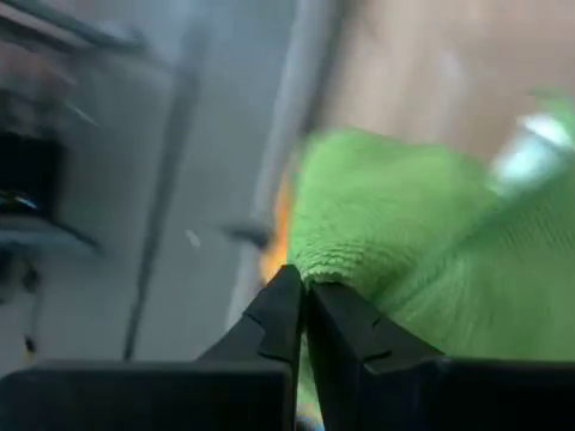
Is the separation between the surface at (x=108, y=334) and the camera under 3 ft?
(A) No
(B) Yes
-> (A) No
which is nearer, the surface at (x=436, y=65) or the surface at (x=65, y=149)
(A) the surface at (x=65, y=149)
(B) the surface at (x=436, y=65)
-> (B) the surface at (x=436, y=65)
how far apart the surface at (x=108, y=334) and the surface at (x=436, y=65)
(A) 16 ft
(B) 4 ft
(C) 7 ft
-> (C) 7 ft
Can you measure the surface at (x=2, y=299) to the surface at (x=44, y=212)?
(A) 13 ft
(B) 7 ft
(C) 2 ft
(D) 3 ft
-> (D) 3 ft
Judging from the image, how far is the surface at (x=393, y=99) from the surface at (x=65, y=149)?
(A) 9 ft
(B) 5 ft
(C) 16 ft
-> (A) 9 ft
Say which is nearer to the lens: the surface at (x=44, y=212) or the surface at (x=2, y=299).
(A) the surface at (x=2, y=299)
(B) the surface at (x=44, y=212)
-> (B) the surface at (x=44, y=212)
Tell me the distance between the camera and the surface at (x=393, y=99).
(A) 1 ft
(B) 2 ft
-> (A) 1 ft
